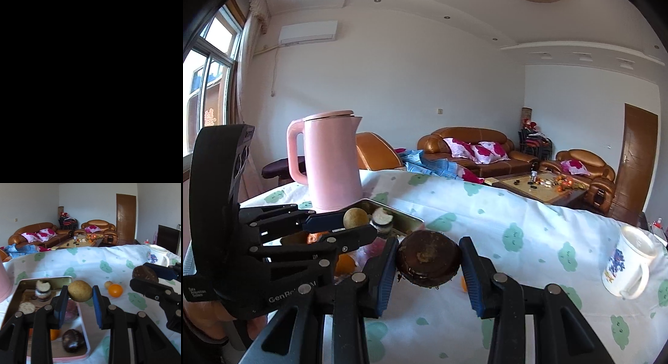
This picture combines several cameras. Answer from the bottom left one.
breadth of the yellowish round fruit @ column 80, row 291	2.7 cm.
measured depth of the yellowish round fruit @ column 80, row 291	10.5 cm.
